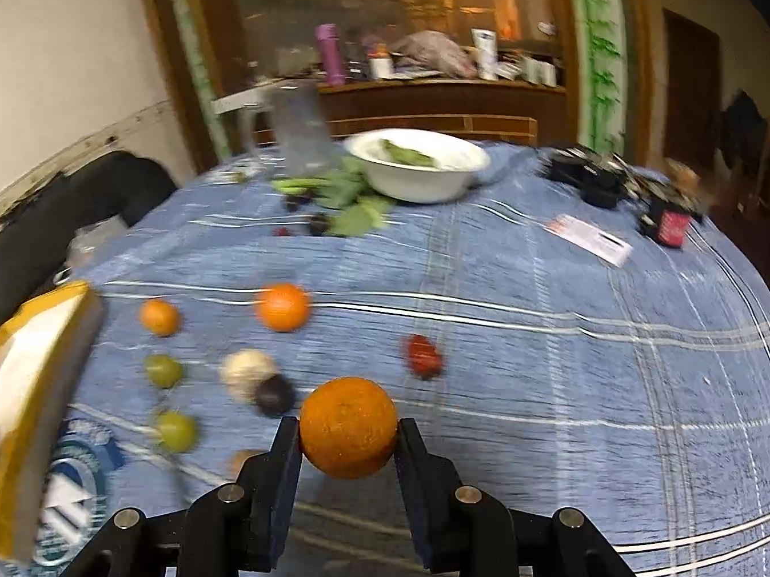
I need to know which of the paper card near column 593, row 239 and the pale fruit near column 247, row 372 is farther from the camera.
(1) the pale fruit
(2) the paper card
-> 2
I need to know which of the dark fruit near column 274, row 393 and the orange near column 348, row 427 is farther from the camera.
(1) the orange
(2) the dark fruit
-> 2
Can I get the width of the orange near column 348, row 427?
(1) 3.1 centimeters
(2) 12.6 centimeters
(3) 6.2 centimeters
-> 1
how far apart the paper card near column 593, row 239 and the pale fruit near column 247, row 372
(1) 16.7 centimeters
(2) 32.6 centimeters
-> 2
